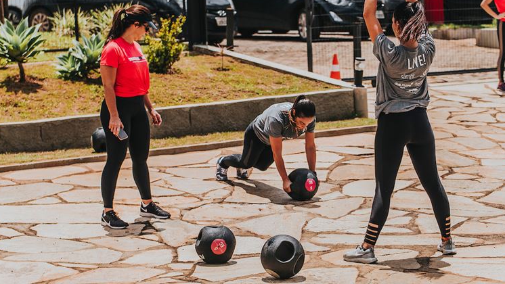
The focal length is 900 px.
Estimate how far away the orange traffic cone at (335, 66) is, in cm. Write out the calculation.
Endpoints: (334, 53), (336, 79)
Actual span ≈ 39.0 cm
Apparent span = √((336 − 334)² + (79 − 53)²) = 26 px
Depth = focal length × actual span / apparent span = 900 × 39.0 / 26 = 1350.0 cm
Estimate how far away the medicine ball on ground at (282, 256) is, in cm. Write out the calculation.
Endpoints: (283, 234), (283, 279)
Actual span ≈ 28.2 cm
Apparent span = 279 − 234 = 45 px
Depth = focal length × actual span / apparent span = 900 × 28.2 / 45 = 564.0 cm
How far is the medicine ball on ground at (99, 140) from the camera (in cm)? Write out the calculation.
Endpoints: (97, 127), (99, 153)
Actual span ≈ 28.1 cm
Apparent span = √((99 − 97)² + (153 − 127)²) = 26 px
Depth = focal length × actual span / apparent span = 900 × 28.1 / 26 = 972.7 cm
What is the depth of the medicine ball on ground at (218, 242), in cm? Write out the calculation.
Endpoints: (194, 244), (235, 244)
Actual span ≈ 27.7 cm
Apparent span = 235 − 194 = 41 px
Depth = focal length × actual span / apparent span = 900 × 27.7 / 41 = 608.0 cm
